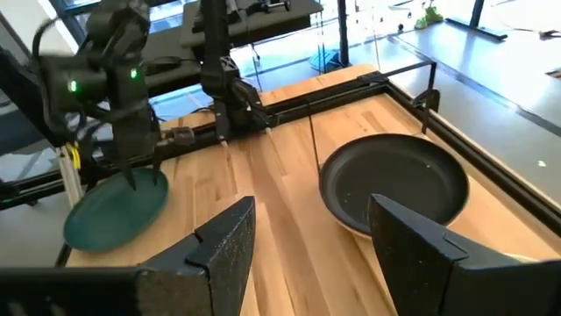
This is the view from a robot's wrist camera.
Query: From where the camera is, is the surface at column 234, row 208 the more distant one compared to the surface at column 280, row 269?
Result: Nope.
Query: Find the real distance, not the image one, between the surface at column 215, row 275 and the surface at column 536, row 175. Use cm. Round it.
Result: Approximately 192 cm.
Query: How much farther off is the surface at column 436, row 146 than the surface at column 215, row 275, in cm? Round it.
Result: Approximately 35 cm.
